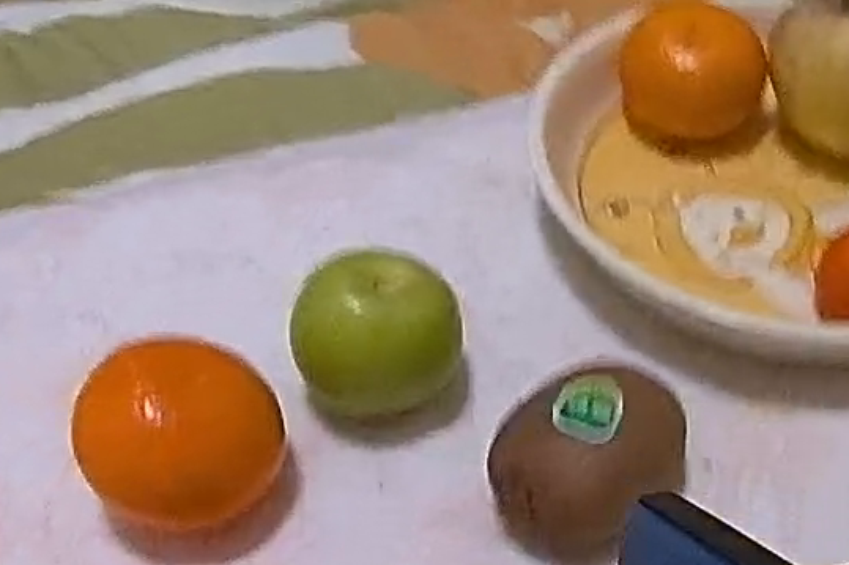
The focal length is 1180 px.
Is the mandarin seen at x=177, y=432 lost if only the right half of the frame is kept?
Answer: Yes
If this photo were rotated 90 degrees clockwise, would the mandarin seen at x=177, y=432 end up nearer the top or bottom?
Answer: Top
